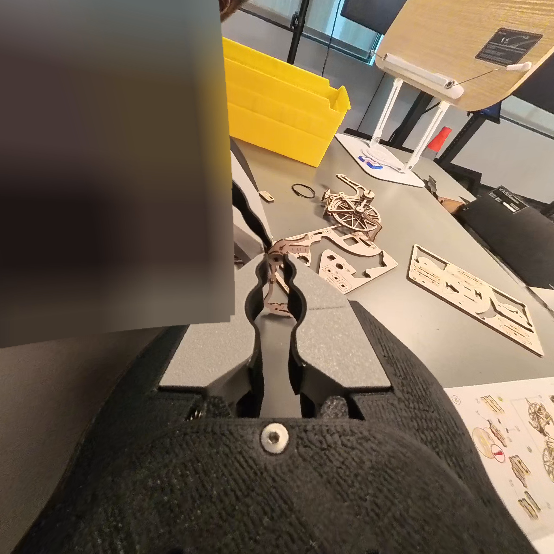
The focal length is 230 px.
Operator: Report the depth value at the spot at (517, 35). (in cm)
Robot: 33.9 cm from the camera.
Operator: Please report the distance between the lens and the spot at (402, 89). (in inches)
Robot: Somewhere near 89.0 in.
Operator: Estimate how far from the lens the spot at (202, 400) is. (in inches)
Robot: Roughly 2.4 in.
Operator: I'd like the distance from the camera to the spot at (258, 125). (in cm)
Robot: The spot at (258, 125) sits about 39.3 cm away.
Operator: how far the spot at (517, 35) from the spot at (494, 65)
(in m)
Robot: About 0.038 m.
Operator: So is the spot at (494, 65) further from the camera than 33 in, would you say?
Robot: No
